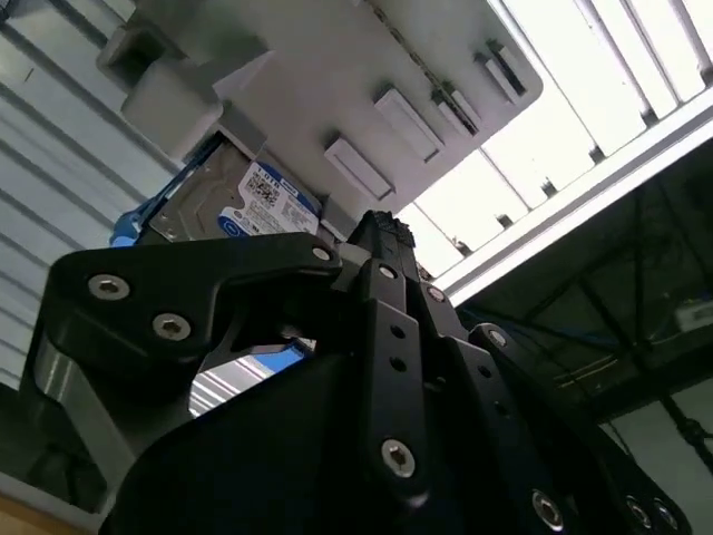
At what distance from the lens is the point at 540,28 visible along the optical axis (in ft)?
0.917

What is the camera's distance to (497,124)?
1.000 feet

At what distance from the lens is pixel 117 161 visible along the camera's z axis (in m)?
0.333

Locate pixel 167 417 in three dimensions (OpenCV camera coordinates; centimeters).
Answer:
(-2.9, 2.4, 6.8)

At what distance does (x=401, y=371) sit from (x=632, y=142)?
1.055ft

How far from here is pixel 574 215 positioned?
0.348 meters

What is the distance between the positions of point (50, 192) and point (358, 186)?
24.5 cm

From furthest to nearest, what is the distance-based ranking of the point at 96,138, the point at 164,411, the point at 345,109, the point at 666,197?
the point at 666,197 → the point at 96,138 → the point at 345,109 → the point at 164,411

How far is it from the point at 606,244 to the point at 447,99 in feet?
3.949

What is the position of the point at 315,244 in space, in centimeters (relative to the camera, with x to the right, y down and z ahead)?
(-1.0, -0.5, 11.5)

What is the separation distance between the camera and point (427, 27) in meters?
0.274

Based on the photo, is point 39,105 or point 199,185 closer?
point 199,185

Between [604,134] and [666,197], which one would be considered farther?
[666,197]

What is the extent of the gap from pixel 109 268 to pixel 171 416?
2.8 centimetres

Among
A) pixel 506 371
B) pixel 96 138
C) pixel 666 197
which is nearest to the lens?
pixel 506 371

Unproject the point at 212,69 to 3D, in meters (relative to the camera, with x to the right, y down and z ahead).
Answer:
(-0.063, -0.087, 0.194)

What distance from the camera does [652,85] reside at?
0.296 metres

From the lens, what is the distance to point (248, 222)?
242 millimetres

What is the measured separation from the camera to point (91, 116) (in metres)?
0.315

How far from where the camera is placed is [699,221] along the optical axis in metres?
1.238

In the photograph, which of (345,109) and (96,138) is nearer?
(345,109)

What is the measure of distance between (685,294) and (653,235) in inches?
10.50

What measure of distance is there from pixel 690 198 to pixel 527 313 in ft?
1.771
